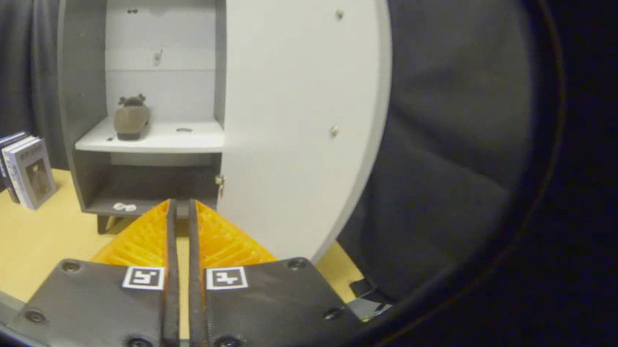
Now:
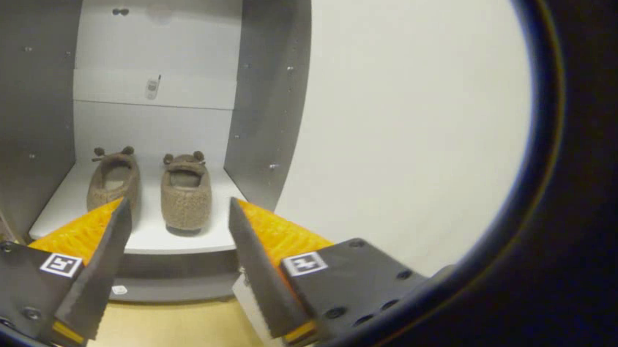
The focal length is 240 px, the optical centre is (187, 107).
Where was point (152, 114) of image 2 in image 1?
[159, 77]
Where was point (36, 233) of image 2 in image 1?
[80, 146]
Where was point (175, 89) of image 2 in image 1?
[172, 59]
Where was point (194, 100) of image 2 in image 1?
[186, 66]
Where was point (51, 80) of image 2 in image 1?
[92, 54]
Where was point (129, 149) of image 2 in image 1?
[142, 96]
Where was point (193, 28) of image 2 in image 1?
[182, 18]
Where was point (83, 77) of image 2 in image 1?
[111, 55]
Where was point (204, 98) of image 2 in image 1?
[194, 64]
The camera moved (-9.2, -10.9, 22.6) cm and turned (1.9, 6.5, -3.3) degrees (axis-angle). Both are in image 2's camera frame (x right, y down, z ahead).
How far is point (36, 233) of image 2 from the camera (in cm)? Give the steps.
Same point in image 1: (80, 146)
Lens distortion: too large to triangulate
Depth: about 23.0 cm
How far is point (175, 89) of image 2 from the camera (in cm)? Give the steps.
Same point in image 1: (172, 59)
Lens distortion: too large to triangulate
Depth: about 50.7 cm
